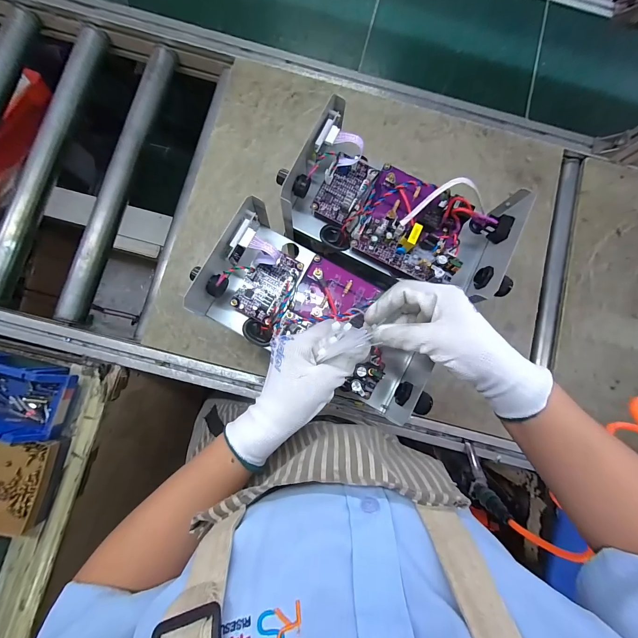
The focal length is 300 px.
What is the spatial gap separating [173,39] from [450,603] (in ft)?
3.165

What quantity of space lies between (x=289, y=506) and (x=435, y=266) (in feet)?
1.014

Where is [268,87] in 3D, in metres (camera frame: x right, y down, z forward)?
(-0.104, -0.474, 0.610)

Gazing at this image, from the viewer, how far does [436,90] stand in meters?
0.631

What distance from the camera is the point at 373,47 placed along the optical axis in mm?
636

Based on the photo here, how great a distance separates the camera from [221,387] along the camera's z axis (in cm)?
52.5

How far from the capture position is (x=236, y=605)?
0.162 metres

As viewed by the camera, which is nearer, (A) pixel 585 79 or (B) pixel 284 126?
(B) pixel 284 126

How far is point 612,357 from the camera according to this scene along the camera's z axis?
0.580 m

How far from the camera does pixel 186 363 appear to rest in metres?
0.529

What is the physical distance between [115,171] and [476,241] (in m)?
0.671

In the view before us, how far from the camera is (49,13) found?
647 millimetres

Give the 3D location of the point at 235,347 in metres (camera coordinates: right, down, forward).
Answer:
(-0.150, 0.051, 0.535)

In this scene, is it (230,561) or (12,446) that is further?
(12,446)

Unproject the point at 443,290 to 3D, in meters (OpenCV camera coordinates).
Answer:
(0.111, -0.026, 0.267)

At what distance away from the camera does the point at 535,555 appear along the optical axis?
0.524m

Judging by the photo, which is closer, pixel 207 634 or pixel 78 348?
pixel 207 634

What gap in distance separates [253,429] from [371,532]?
0.124m

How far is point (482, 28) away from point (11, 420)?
1.188 meters

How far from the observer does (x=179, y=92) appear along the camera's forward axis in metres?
1.397

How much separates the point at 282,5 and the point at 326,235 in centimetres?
61.4

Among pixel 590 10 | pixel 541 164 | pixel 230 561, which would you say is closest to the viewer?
pixel 230 561

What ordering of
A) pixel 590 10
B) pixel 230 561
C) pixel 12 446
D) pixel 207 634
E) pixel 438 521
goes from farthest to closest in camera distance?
pixel 590 10 → pixel 12 446 → pixel 438 521 → pixel 230 561 → pixel 207 634
